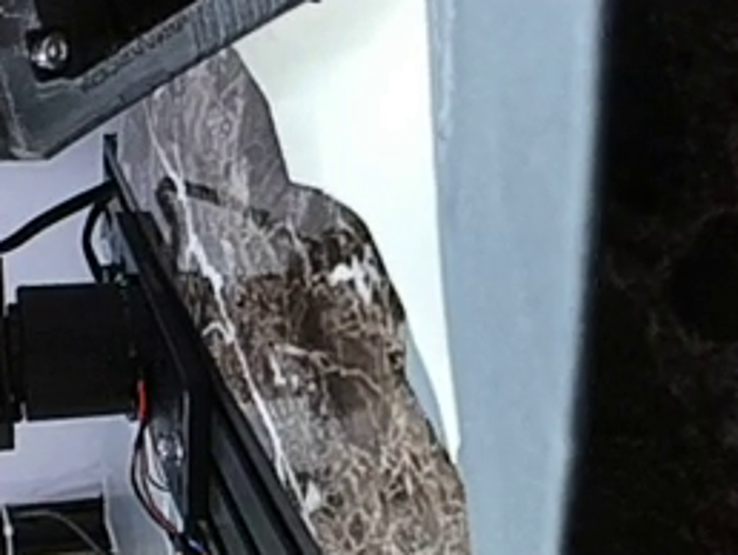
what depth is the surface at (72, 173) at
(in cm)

I'd say 62.8 centimetres.

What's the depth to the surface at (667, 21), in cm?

The camera is 12.2 centimetres from the surface at (667, 21).

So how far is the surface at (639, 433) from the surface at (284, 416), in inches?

Roughly 6.5 inches.

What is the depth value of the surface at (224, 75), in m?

It's roughly 0.333 metres from the lens.

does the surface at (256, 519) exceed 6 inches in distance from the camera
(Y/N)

Y.

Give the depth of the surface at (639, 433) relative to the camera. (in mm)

About 132 millimetres.

